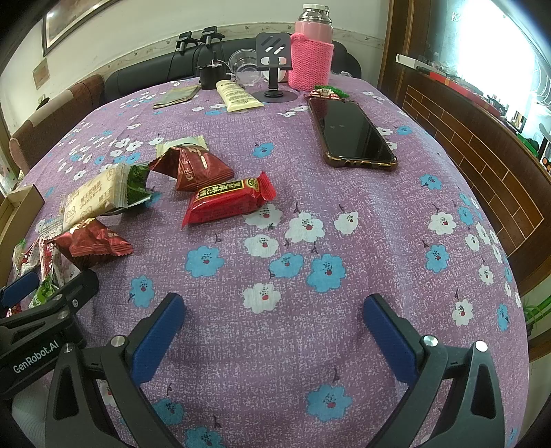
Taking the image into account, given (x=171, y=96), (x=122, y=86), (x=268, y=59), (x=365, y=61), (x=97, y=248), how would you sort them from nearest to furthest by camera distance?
1. (x=97, y=248)
2. (x=268, y=59)
3. (x=171, y=96)
4. (x=122, y=86)
5. (x=365, y=61)

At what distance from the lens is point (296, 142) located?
0.204m

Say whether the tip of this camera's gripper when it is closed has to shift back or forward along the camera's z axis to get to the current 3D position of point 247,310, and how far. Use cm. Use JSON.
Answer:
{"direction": "back", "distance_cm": 2.2}

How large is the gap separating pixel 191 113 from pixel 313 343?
33.4 cm

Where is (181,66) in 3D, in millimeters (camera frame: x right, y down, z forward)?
(-593, -1060, 935)

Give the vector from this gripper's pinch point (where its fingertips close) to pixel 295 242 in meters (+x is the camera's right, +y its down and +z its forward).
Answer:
(0.012, -0.030, 0.003)

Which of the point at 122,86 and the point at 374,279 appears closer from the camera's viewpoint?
the point at 374,279

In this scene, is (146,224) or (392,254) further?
(146,224)

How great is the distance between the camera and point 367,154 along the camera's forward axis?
18.1cm

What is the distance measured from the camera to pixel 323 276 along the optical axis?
0.118 meters

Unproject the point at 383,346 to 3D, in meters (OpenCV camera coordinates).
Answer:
(0.049, 0.052, 0.077)

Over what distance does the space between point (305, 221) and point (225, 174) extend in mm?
78

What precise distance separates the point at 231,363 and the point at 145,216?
0.423 feet

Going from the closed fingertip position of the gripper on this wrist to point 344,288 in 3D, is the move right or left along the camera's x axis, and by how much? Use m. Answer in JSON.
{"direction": "right", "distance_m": 0.039}

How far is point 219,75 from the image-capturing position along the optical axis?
0.344 meters

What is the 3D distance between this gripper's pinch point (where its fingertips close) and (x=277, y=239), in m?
0.033

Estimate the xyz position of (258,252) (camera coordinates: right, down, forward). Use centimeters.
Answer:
(-1.0, 1.2, 13.0)

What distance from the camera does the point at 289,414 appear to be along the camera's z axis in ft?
0.239

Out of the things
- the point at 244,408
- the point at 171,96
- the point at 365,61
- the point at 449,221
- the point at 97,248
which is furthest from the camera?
the point at 365,61

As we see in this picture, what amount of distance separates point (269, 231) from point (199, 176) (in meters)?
0.069

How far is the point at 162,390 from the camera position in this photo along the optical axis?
7.6 cm

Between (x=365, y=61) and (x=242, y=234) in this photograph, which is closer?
(x=242, y=234)

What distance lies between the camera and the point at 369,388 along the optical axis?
0.253 ft

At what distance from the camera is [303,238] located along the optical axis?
134mm

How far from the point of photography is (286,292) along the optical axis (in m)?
0.113

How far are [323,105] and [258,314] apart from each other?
0.879 feet

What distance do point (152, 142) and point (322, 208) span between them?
230 millimetres
